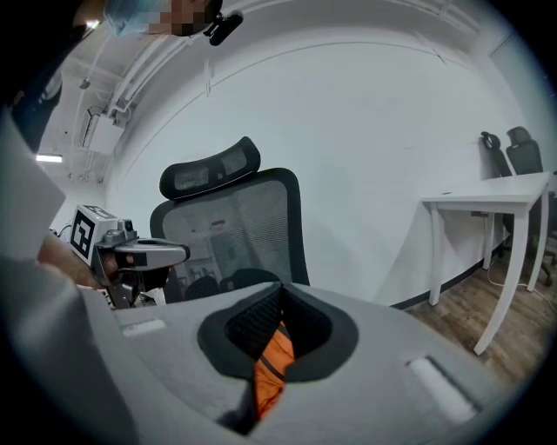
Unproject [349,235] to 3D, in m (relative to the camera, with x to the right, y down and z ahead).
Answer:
(0.395, 0.094, 0.698)

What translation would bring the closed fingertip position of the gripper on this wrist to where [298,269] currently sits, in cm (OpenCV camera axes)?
(5.6, 7.9, 22.3)

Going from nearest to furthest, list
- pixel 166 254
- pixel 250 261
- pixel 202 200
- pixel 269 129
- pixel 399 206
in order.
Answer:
pixel 166 254
pixel 250 261
pixel 202 200
pixel 399 206
pixel 269 129

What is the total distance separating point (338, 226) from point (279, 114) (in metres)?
0.798

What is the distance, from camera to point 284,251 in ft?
1.167

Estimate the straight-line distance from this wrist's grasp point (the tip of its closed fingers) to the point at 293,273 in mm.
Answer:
247

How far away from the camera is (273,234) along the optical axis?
0.373 metres

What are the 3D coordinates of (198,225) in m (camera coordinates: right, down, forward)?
(-0.260, 0.019, 0.382)

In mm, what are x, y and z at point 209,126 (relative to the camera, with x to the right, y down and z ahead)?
(-569, -748, 850)

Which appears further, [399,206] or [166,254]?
[399,206]

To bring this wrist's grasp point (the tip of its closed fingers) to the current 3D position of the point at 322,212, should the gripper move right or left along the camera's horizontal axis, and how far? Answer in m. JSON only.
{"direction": "right", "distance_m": 0.247}

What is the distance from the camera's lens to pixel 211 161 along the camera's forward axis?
442 mm

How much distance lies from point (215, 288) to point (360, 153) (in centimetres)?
91.9

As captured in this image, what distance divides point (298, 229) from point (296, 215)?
43 mm

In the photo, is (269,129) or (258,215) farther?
(269,129)

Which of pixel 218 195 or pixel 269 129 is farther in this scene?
pixel 269 129

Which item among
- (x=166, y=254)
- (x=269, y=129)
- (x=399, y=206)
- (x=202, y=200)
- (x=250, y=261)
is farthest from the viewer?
(x=269, y=129)

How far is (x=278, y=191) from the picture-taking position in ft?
1.328

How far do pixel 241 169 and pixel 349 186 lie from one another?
1.914 ft

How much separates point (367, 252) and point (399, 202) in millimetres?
349

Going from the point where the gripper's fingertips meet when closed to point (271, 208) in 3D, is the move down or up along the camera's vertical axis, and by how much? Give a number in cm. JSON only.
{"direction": "up", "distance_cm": 8.8}

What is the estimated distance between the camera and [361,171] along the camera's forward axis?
2.132ft

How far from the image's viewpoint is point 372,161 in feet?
2.053

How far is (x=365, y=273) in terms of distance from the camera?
0.684 metres

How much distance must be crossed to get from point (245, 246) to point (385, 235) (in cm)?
76.3

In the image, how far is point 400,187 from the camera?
595 mm

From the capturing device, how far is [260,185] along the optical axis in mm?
414
